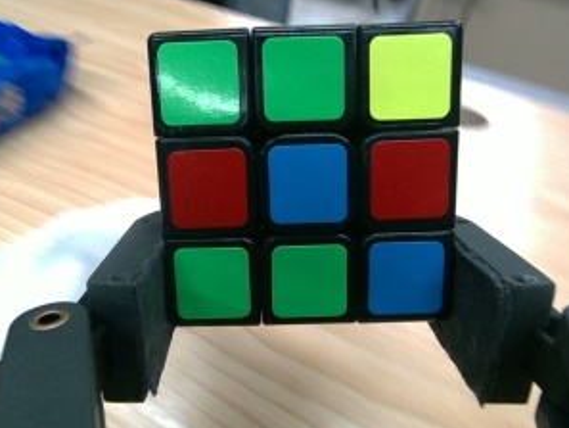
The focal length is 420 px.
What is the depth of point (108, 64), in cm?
34.0
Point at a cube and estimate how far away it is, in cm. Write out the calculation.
Position in the image: (200, 58)
Opposite edges: (198, 31), (202, 134)
Span in the image = sqrt((202 - 198)**2 + (134 - 31)**2) = 103 px
Real span ~ 1.8 cm
Distance = focal length * real span / span in the image = 420 * 1.8 / 103 = 7.3 cm
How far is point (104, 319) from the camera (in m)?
0.067
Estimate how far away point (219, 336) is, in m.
0.168
